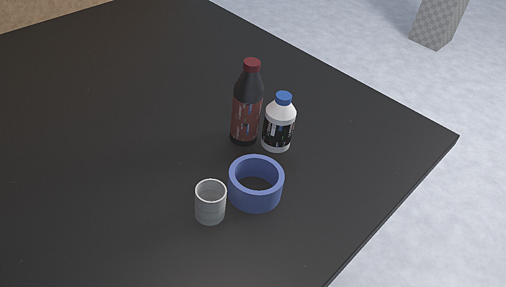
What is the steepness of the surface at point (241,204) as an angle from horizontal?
90 deg.

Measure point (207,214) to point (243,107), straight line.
8 inches.

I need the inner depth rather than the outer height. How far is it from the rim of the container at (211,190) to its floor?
2 inches.

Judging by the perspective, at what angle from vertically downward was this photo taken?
48 deg.

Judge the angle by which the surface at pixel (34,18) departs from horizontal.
90 deg.

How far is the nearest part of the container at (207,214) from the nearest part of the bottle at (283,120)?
7 inches.

